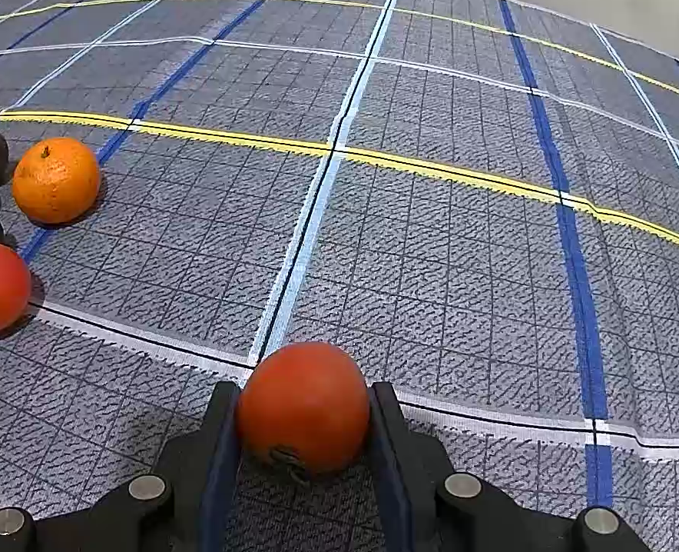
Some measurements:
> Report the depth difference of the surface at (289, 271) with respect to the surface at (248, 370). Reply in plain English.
The surface at (289, 271) is farther by 25 mm.
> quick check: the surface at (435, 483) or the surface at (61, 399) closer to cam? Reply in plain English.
The surface at (435, 483) is closer.
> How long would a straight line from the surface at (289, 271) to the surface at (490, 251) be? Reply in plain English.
Approximately 75 mm.
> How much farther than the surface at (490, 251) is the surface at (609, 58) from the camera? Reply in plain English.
The gap is 159 mm.
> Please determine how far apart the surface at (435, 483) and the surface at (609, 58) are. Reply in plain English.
Straight line: 400 mm.
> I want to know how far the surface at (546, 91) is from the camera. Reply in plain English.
264 mm or so.
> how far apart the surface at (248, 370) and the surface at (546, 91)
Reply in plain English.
approx 251 mm
